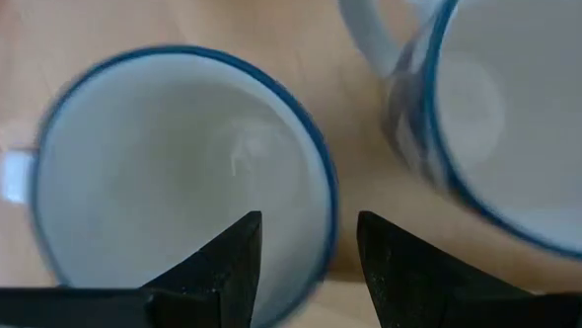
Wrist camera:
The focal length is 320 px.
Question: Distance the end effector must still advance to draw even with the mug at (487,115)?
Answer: around 8.1 centimeters

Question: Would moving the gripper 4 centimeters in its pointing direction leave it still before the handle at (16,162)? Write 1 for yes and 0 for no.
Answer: 1

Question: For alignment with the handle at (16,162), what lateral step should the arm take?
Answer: 18.6 centimeters to the left

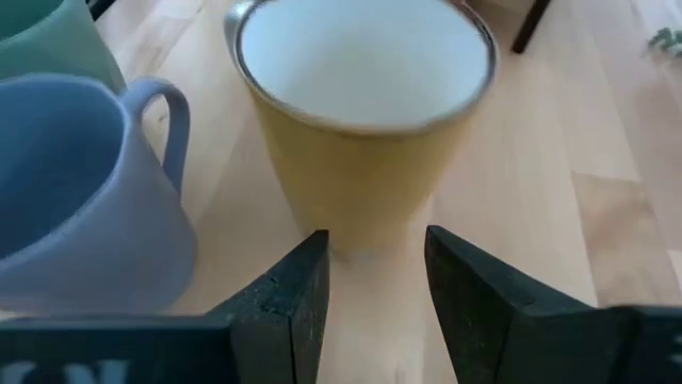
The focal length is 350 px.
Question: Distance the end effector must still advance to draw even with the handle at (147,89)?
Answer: around 5.6 centimeters

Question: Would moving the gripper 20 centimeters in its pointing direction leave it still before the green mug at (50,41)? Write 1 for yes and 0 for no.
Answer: 0

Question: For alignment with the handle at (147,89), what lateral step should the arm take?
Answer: 9.3 centimeters to the left

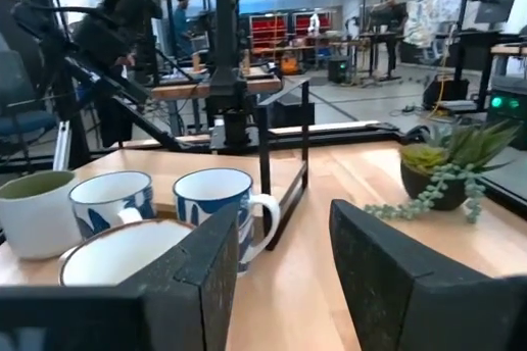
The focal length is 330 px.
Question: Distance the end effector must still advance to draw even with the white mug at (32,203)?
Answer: around 25.0 centimeters

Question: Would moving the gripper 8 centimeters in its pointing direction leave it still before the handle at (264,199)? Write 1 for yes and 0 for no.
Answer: 1

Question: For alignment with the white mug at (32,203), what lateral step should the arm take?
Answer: 26.6 centimeters to the left

